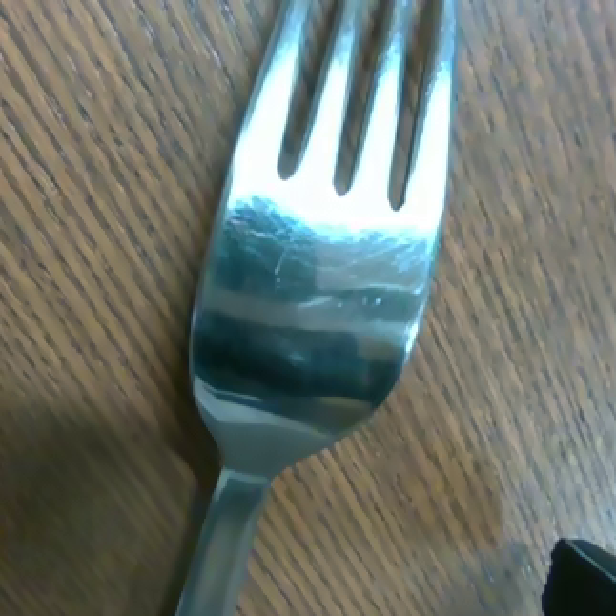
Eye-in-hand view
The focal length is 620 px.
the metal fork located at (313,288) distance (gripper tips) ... 47 mm
